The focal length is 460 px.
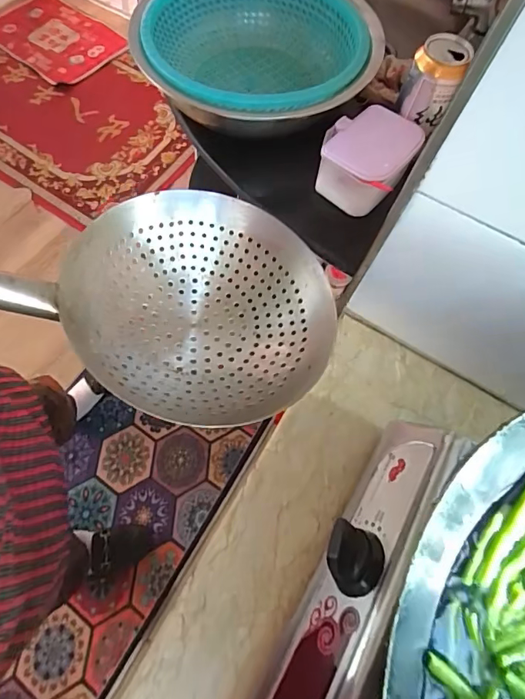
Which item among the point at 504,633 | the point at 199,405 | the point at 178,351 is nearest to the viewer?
the point at 504,633

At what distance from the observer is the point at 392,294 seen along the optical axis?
553 mm

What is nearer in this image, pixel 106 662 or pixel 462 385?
pixel 462 385

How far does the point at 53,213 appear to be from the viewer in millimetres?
1456

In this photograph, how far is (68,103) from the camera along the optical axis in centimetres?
155.8

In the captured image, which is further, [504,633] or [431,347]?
[431,347]

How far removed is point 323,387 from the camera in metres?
0.595

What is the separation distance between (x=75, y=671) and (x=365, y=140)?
1125 mm

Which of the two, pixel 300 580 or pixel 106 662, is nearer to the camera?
pixel 300 580

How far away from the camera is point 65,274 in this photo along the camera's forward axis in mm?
432

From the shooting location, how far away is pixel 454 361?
59.5 centimetres

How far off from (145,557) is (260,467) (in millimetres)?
683

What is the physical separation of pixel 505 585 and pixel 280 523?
0.799ft

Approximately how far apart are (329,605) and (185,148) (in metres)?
1.429

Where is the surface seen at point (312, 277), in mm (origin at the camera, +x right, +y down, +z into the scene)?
(56, -88, 525)

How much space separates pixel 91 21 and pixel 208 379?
6.587ft

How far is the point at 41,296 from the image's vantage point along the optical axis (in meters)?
0.392

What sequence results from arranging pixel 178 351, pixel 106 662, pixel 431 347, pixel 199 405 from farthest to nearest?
pixel 106 662 → pixel 431 347 → pixel 178 351 → pixel 199 405

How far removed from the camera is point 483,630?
0.337 m

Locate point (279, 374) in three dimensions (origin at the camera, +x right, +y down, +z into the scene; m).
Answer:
(0.016, 0.018, 0.488)

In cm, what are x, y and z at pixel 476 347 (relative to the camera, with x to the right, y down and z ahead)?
(24.6, -1.1, 55.7)

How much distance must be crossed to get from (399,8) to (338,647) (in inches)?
48.71

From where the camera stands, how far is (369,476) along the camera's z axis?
0.531 m
